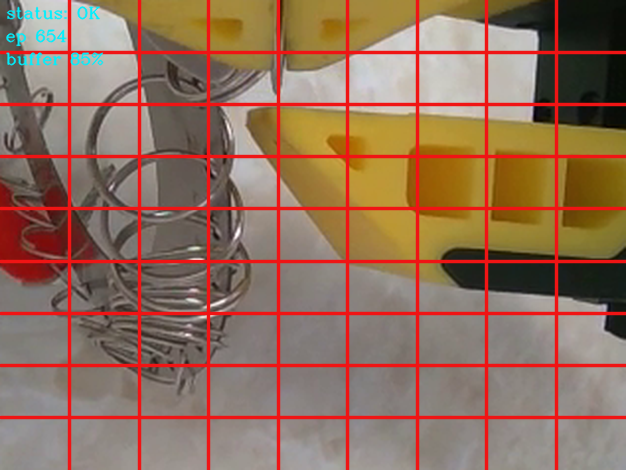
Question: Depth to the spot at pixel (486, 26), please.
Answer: 15.3 inches.

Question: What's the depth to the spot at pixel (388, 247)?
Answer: 4.8 inches.

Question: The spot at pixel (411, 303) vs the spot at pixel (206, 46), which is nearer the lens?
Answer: The spot at pixel (206, 46).

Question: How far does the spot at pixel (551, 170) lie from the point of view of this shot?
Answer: 4.7 inches.

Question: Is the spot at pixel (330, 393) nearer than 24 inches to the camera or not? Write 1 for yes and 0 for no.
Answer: 1

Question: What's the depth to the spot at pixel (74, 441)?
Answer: 11.4 inches.

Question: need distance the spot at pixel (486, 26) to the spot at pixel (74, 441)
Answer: 10.6 inches.

